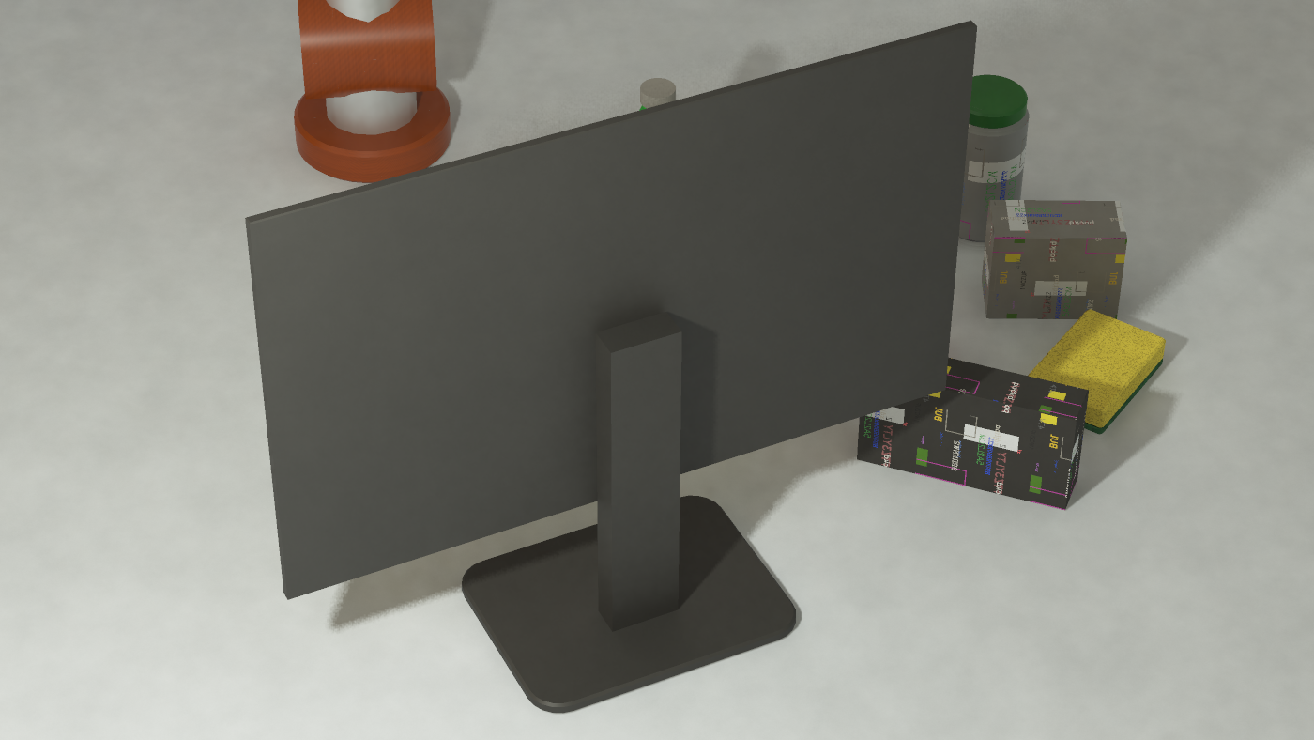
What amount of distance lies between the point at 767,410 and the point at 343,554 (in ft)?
1.103

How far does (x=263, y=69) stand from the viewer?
2.827 meters

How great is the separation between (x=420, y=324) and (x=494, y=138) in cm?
76.2

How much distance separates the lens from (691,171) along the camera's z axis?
2.029m

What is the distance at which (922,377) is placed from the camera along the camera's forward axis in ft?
7.413

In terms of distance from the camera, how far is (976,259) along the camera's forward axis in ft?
8.543

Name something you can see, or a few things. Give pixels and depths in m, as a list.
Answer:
- jar (993,150): 2.553 m

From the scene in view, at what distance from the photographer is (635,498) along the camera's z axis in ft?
7.074

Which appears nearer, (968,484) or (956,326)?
(968,484)

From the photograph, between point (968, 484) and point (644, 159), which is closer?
point (644, 159)

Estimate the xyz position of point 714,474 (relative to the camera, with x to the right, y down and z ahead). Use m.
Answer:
(0.046, 0.084, 2.383)

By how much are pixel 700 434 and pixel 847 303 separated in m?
0.144

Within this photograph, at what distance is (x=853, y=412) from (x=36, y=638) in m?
0.639

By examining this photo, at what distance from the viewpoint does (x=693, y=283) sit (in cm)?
209.2

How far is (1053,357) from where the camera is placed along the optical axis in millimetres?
2458

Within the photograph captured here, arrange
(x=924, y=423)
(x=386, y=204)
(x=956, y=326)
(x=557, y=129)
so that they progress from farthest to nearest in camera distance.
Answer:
1. (x=557, y=129)
2. (x=956, y=326)
3. (x=924, y=423)
4. (x=386, y=204)

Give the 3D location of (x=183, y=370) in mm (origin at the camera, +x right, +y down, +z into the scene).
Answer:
(-395, 0, 2481)

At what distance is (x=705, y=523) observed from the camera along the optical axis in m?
2.324
